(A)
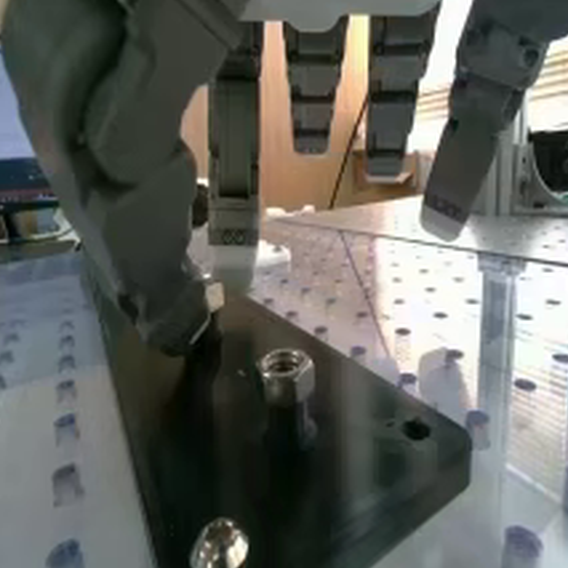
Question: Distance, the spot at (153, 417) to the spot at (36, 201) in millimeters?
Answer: 1019 millimetres

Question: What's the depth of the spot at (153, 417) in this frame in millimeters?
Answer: 106 millimetres

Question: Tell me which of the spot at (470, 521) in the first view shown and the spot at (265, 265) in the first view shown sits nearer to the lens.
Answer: the spot at (470, 521) in the first view shown

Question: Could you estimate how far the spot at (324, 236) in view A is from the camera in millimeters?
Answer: 381 millimetres

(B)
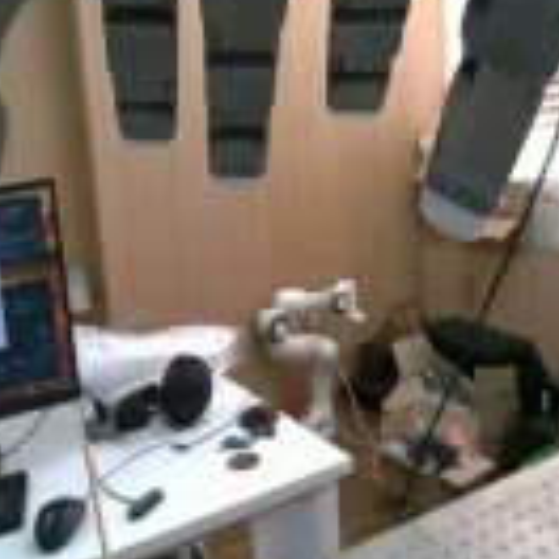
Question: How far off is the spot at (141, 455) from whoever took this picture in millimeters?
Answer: 1035 millimetres

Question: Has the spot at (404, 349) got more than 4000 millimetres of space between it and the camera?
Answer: no

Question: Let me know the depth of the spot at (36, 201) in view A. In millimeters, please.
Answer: 920 millimetres

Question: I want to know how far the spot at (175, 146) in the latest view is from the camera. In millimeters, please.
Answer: 2729 millimetres

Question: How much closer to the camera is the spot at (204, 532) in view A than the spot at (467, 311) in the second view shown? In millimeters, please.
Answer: 3161 millimetres

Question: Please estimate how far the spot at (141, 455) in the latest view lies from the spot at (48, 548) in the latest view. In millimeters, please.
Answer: 273 millimetres

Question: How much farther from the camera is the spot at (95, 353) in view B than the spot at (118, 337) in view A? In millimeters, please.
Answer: 976 millimetres

